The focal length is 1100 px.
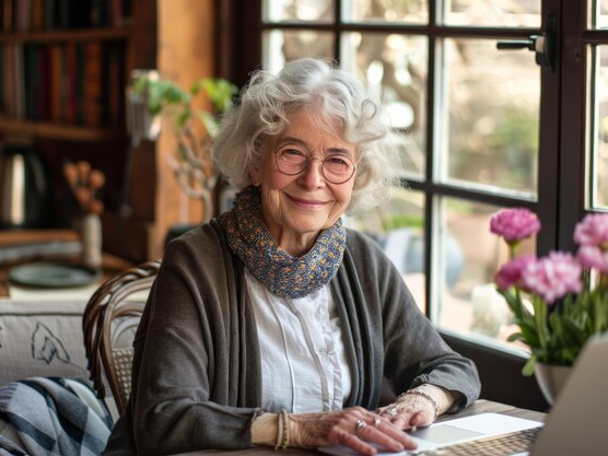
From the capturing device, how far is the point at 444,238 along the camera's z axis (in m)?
2.71

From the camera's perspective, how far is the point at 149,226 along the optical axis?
11.1 feet

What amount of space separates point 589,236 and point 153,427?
78 centimetres

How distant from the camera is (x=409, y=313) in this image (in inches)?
85.2

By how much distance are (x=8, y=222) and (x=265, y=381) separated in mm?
2292

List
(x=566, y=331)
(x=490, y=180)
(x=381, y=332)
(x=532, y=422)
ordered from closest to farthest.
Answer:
(x=566, y=331) < (x=532, y=422) < (x=381, y=332) < (x=490, y=180)

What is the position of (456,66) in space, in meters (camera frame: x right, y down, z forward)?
(0.37, -0.40, 2.70)

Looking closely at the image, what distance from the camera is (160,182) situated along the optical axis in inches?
133

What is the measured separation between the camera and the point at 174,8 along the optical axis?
3.32m

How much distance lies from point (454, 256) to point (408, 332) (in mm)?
702

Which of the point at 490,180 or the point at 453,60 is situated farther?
the point at 490,180

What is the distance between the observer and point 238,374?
1.98 metres

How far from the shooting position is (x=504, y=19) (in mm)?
2501

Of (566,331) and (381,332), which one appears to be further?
(381,332)

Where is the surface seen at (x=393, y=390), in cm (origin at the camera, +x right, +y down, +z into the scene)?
(20, 36, 241)

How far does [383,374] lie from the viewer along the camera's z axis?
216 centimetres

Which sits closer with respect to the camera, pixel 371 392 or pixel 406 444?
pixel 406 444

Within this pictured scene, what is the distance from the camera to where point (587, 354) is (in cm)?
133

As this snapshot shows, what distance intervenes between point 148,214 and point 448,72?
120 centimetres

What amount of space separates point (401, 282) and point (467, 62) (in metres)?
0.78

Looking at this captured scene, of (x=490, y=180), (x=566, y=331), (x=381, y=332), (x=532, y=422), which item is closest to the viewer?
(x=566, y=331)

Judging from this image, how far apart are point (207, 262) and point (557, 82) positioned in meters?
0.82

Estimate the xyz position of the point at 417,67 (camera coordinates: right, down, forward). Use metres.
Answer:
(0.29, -0.41, 2.81)
